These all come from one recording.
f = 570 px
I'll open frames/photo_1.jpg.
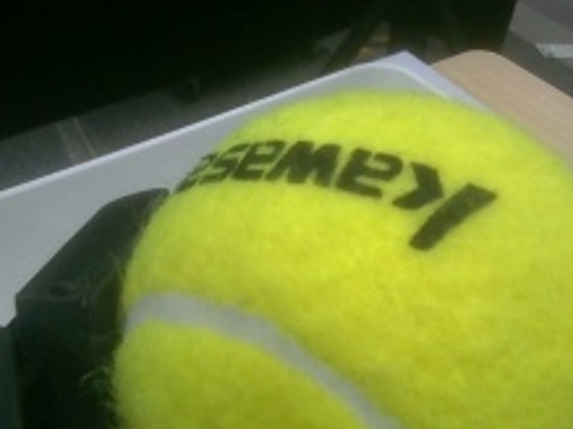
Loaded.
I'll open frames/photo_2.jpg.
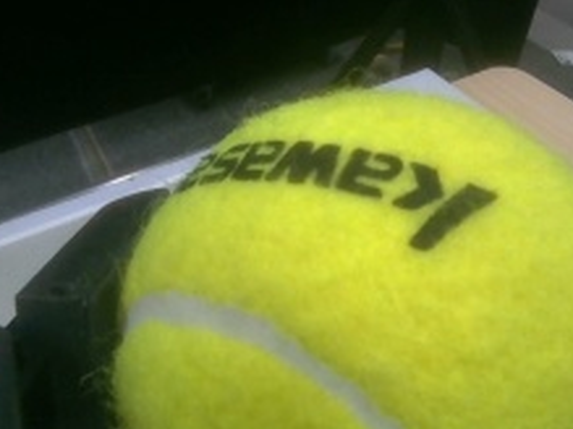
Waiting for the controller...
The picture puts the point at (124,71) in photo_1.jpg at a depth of one hundred twenty-six centimetres.
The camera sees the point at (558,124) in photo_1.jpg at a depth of forty-four centimetres.
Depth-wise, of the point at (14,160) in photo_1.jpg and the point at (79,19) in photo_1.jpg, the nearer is the point at (79,19) in photo_1.jpg.
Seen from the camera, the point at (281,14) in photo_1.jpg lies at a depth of one hundred thirty-four centimetres.
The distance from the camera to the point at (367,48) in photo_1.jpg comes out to one hundred fifty-five centimetres.
